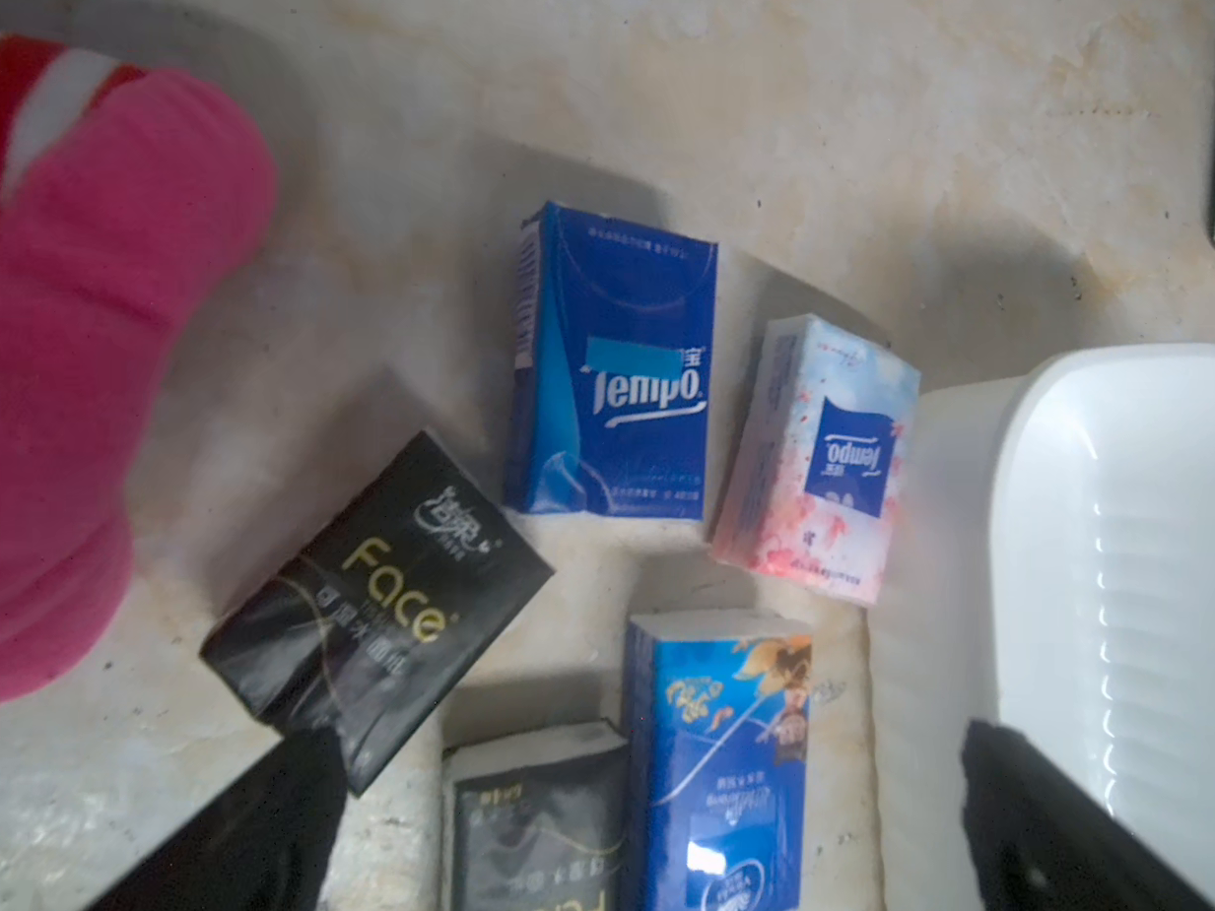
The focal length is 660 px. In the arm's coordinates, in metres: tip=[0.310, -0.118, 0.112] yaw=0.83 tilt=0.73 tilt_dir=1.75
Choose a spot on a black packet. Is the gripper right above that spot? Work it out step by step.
Black packet: pixel (537, 868)
Going straight down, the gripper lands at: (521, 633)
Offset right in the picture ≈ 0.005 m
Offset up in the picture ≈ -0.053 m
Picture right, in the arm's axes = (cos(yaw), sin(yaw)) = (cos(0.83), sin(0.83)) = (0.675, 0.738)
Picture up, in the arm's axes = (-sin(yaw), cos(yaw)) = (-0.738, 0.675)
Move = offset right * picture right + offset up * picture up = 0.005 * (0.675, 0.738) + (-0.053) * (-0.738, 0.675) = (0.042, -0.032) m
New position = tip + move = (0.310, -0.118) + (0.042, -0.032) = (0.352, -0.150) m
Length of the move = sqrt(0.042^2 + (-0.032)^2) = 0.053 m
Lined up (within 0.02 m)? 0.053 >= 0.02, so no
